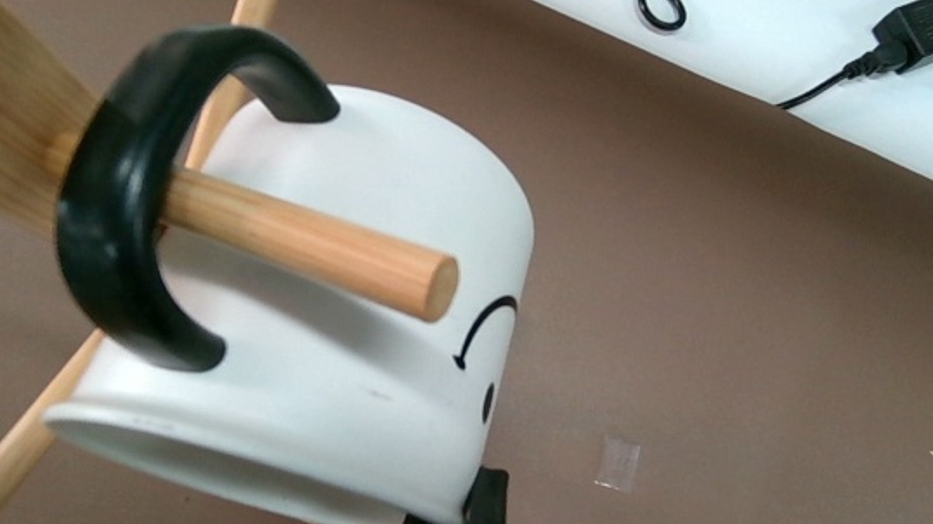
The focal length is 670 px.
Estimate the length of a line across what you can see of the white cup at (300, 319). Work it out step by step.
Actual size ≈ 10.7 cm
Edges: (243, 501), (372, 93)
Size in the image = √((372 − 243)² + (501 − 93)²) = 428 px
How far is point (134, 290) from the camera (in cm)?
9.3
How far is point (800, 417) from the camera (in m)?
0.437
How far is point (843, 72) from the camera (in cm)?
51.5
